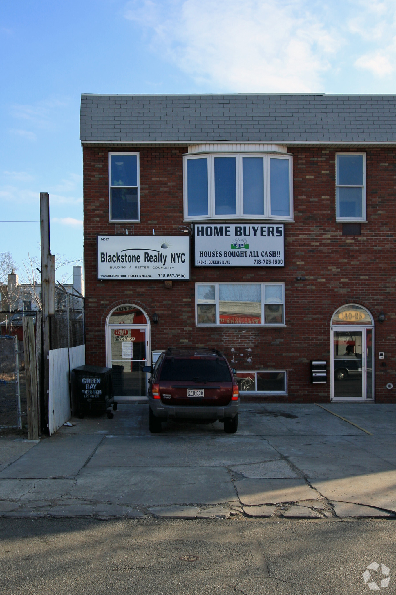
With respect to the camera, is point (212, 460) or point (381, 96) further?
point (381, 96)

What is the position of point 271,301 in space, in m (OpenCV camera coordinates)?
(2.03, 0.12, 13.80)

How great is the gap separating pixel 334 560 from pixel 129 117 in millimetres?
11969

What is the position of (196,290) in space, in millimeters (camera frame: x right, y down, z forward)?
(-48, -195, 13648)

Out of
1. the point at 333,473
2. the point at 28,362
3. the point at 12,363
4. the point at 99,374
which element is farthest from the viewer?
the point at 12,363

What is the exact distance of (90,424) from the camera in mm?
10664

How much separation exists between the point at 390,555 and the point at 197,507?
2201 millimetres

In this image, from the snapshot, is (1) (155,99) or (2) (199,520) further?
(1) (155,99)

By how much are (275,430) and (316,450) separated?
1666 mm

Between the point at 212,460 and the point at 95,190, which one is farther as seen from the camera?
the point at 95,190

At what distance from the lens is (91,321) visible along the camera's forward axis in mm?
13398

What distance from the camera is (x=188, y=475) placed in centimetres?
710

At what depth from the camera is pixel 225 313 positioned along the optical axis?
45.0ft

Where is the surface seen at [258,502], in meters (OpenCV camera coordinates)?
(0.75, 2.51, 6.12)

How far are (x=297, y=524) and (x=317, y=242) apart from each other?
9.49m

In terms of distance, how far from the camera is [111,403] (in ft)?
38.3

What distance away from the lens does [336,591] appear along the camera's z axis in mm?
3990

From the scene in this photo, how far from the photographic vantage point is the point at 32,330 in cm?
905

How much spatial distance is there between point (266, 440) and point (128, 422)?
3209mm

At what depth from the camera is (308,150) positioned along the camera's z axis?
1391cm

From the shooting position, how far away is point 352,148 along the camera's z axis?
13.9 metres

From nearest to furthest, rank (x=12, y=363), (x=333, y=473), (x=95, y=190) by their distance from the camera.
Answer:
1. (x=333, y=473)
2. (x=95, y=190)
3. (x=12, y=363)

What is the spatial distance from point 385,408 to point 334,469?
617cm
